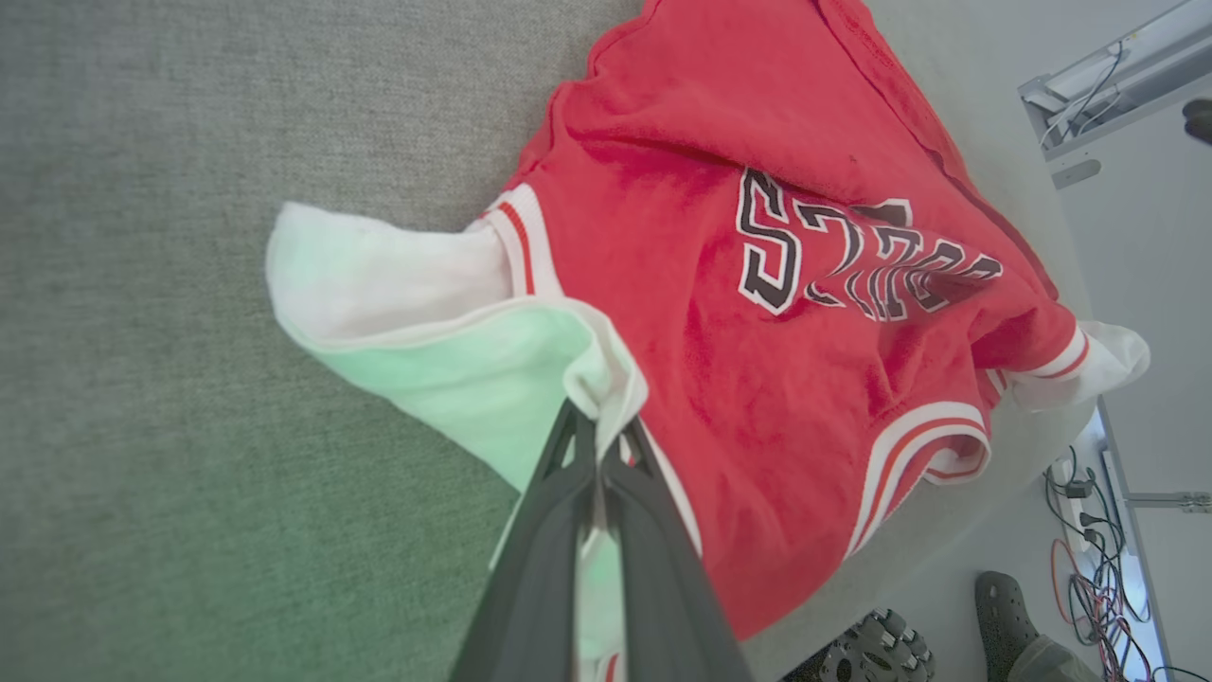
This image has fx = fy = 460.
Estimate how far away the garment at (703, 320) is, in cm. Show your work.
Real size ≈ 20.1 cm
Endpoints: (553, 97), (858, 549)
Size in the image = √((858 - 553)² + (549 - 97)²) = 545 px
Distance from the camera = focal length · real size / size in the image = 460 · 20.1 / 545 = 17.0 cm
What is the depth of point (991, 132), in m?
0.362
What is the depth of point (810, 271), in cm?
18.4
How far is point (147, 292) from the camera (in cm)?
10.2
